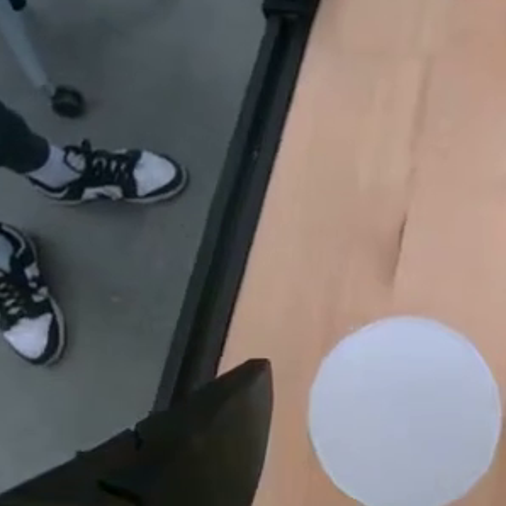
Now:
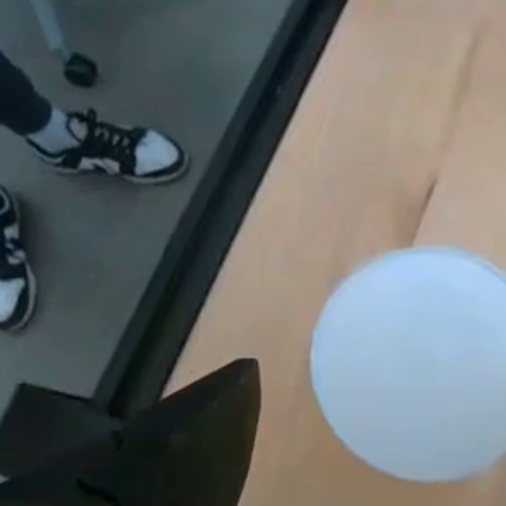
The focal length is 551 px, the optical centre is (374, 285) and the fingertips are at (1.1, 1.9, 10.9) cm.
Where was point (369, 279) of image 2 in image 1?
[353, 349]
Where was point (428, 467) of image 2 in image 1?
[414, 502]
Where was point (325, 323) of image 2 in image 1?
[320, 384]
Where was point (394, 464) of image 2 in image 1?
[383, 502]
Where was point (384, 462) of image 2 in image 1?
[374, 502]
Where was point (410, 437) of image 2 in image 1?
[396, 479]
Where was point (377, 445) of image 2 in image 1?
[369, 488]
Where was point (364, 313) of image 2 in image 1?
[348, 383]
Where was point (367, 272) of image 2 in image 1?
[351, 342]
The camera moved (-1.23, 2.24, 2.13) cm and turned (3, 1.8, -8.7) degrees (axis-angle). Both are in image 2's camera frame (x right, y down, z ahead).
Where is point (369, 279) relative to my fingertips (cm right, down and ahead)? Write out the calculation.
Match in image 1: (353, 349)
Lens distortion: small
With the camera's turn undone = (353, 349) rotated by (-3, -1.8, 8.7) degrees = (324, 373)
Disparity in y = 373 - 279 = 94 px
Pixels from centre = 373 - 285 = 88 px
Depth = (focal length * move down - pixels from centre * move ahead) / disparity = (551 * 2.24 - 88 * 2.13) / 94 = (1234.24 - 187.44) / 94 = 1046.8 / 94 = 11.1 cm
Right of the camera = (x - centre x) * depth / focal length = (369 - 374) * 11.1 / 551 = -0.1 cm
Down from the camera = (y - centre y) * depth / focal length = (279 - 285) * 11.1 / 551 = -0.1 cm
From the fingertips = (right, down, depth) - fingertips = (-0.1, -0.1, 11.1) - (1.1, 1.9, 10.9) = (-1.2, -2.0, 0.2) cm
Between the fingers? maybe
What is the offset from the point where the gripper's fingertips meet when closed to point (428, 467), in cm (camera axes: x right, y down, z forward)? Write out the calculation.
Match in image 1: (414, 502)
Lens distortion: small
With the camera's turn undone = (414, 502) rotated by (-3, -1.8, 8.7) degrees = (361, 538)
Disparity in y = 538 - 467 = 71 px
Pixels from centre = 538 - 285 = 253 px
Depth = (focal length * move down - pixels from centre * move ahead) / disparity = (551 * 2.24 - 253 * 2.13) / 71 = (1234.24 - 538.89) / 71 = 695.35 / 71 = 9.8 cm
Right of the camera = (x - centre x) * depth / focal length = (428 - 374) * 9.8 / 551 = 1.0 cm
Down from the camera = (y - centre y) * depth / focal length = (467 - 285) * 9.8 / 551 = 3.2 cm
From the fingertips = (right, down, depth) - fingertips = (1.0, 3.2, 9.8) - (1.1, 1.9, 10.9) = (-0.1, 1.3, -1.1) cm
Between the fingers? yes
